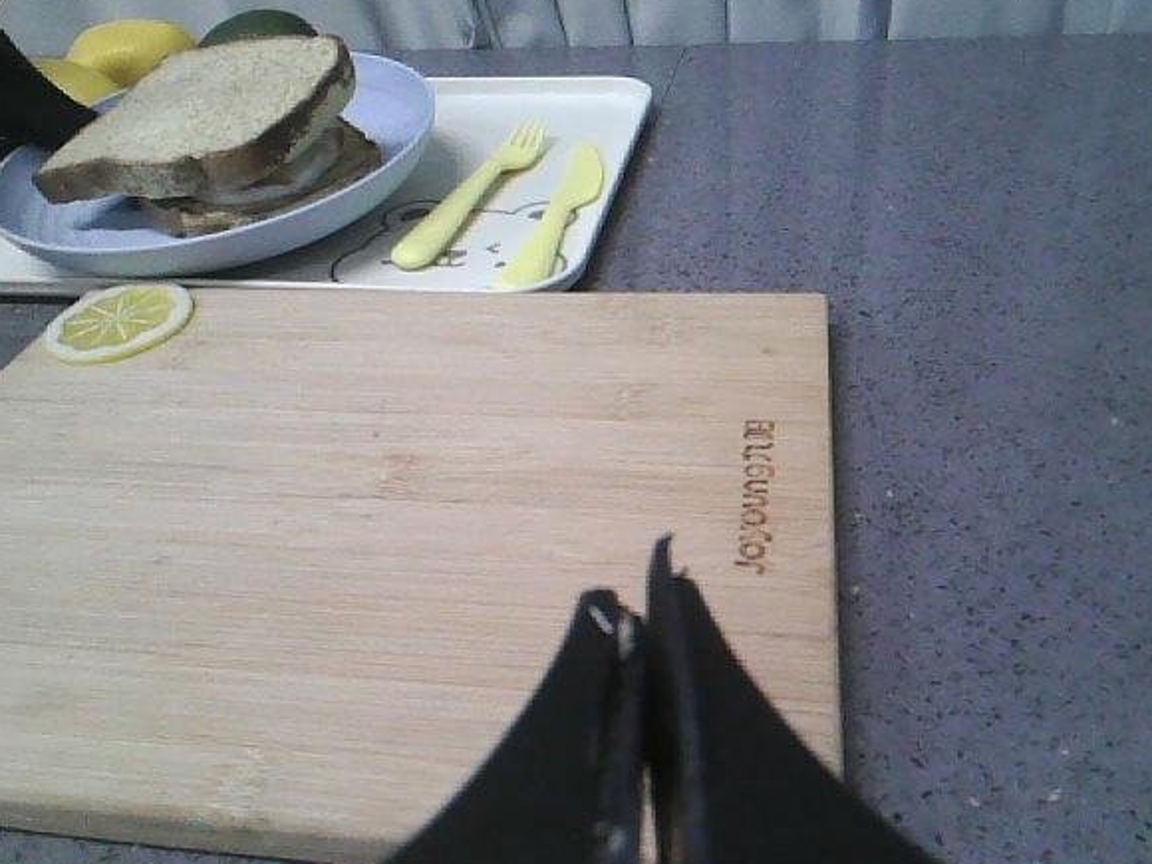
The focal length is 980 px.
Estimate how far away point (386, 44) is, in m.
0.774
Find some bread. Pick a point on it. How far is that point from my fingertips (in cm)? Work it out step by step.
Where the fingertips would meet: at (648, 660), depth ≈ 11.7 cm
Bread: at (203, 106), depth ≈ 49.3 cm
Forward = object depth - fingertip depth = 49.3 - 11.7 = 37.6 cm
Right of the fingertips ≈ -21.3 cm
Down from the fingertips ≈ -17.5 cm
Straight-line distance = √(forward² + right² + down²) = √(37.6² + (-21.3)² + (-17.5)²) = 46.6 cm
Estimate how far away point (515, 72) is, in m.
0.703
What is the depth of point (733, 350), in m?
0.369
